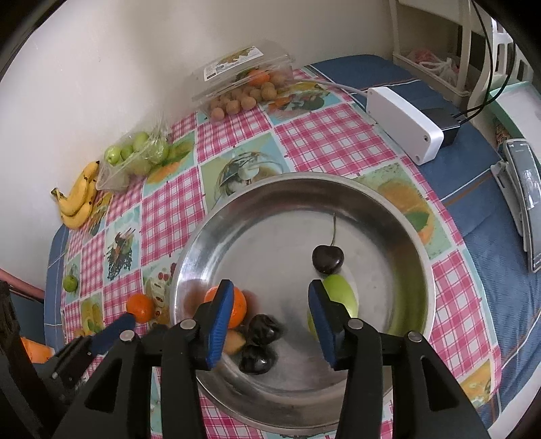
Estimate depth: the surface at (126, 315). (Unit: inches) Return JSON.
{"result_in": 6}
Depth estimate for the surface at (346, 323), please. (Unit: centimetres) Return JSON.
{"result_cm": 8}
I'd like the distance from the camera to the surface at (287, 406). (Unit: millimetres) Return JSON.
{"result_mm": 133}
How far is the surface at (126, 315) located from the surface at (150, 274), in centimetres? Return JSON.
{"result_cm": 10}
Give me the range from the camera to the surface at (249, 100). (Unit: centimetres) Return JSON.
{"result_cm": 30}
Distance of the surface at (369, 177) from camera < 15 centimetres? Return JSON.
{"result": false}
